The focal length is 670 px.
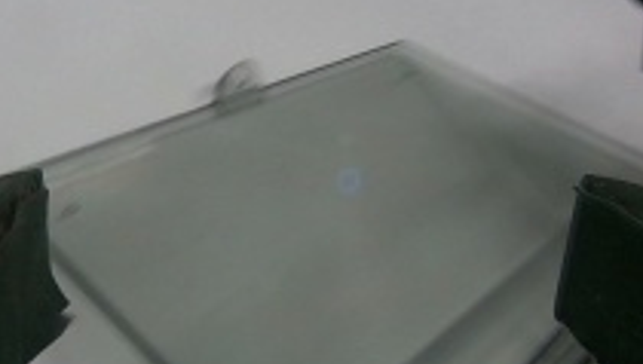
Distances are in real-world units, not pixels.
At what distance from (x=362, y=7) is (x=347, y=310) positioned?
16.0 cm

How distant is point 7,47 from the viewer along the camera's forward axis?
200 mm

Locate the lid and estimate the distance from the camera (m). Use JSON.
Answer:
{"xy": [316, 237], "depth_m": 0.204}

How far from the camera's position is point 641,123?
13.24 inches

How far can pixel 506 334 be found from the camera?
210 mm

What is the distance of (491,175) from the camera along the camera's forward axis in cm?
26.0

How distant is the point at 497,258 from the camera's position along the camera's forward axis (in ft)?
0.760

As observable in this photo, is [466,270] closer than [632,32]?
Yes

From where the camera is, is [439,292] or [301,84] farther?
[301,84]

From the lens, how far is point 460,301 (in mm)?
212

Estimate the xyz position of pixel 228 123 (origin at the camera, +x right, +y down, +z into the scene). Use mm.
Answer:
(-31, -19, 219)

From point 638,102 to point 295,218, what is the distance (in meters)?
0.226

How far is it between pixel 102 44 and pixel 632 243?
0.181 meters

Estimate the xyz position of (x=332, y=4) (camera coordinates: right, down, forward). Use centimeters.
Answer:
(0.4, -7.7, 29.4)

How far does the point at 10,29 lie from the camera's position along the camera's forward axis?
206 millimetres

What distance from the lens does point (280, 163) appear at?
21.8cm

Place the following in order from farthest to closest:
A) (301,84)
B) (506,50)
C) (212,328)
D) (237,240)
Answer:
1. (506,50)
2. (301,84)
3. (237,240)
4. (212,328)

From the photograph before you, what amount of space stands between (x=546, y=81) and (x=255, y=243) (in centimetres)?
19.4
